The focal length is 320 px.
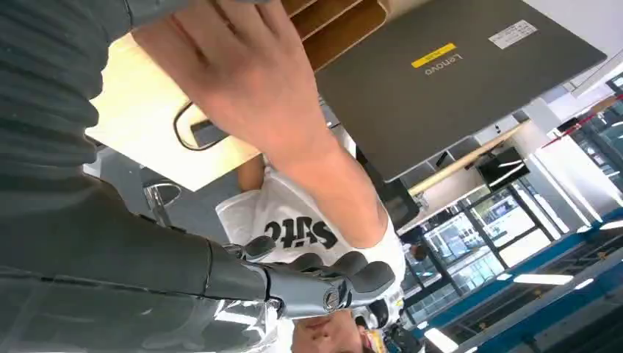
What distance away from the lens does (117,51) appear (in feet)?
1.12
